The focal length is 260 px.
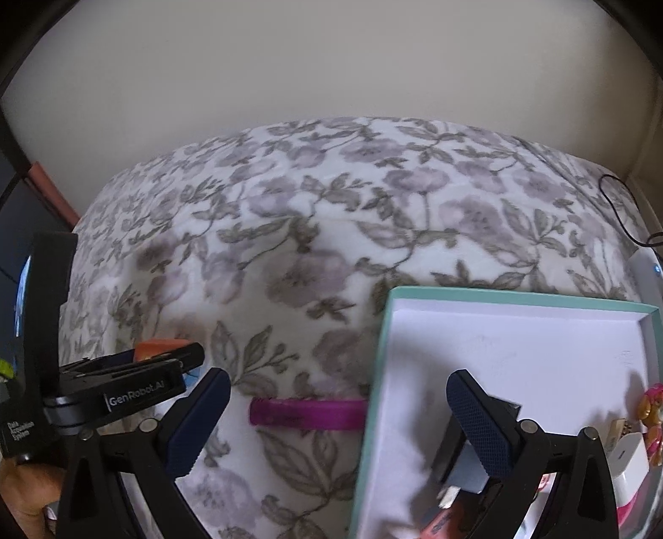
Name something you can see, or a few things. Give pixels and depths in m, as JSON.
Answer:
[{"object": "magenta stick", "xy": [308, 413], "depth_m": 0.142}, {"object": "teal tray", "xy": [514, 298], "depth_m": 0.141}]

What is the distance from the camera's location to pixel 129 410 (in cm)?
8.5

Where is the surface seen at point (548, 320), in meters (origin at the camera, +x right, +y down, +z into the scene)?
(0.165, 0.034, 0.144)

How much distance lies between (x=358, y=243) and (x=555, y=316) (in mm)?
174

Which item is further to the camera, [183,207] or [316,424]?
[183,207]

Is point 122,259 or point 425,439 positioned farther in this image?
point 122,259

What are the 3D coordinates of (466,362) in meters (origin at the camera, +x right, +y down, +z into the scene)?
(0.089, 0.059, 0.146)

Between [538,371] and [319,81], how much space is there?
449 millimetres

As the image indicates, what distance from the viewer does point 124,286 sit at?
259 mm

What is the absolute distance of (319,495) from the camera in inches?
4.66

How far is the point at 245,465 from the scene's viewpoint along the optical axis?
0.442 ft

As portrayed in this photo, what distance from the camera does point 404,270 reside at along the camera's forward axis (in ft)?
0.633

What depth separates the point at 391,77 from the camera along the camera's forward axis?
303 mm

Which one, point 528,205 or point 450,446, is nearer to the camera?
point 450,446

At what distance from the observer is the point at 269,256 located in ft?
0.749

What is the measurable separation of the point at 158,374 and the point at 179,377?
15mm

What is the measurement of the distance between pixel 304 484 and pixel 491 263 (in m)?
0.210

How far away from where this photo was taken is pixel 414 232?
203 mm
